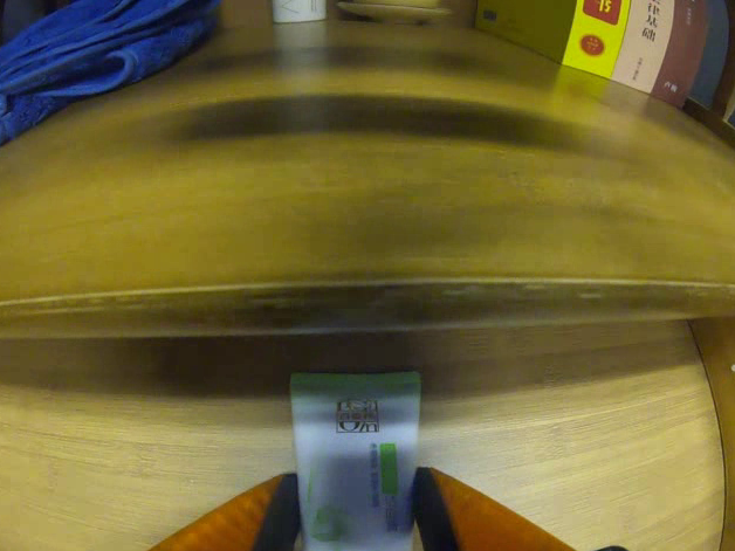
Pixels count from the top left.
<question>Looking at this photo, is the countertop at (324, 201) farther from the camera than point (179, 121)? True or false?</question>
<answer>False</answer>
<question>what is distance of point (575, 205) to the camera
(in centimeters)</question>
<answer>Approx. 8.0 cm</answer>
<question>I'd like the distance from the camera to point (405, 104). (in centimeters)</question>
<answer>Approx. 10.2 cm</answer>
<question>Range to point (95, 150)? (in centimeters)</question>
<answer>Approx. 9.0 cm</answer>
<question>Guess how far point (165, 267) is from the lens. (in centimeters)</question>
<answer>Approx. 6.5 cm</answer>
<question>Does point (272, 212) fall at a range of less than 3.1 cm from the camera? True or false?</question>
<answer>False</answer>
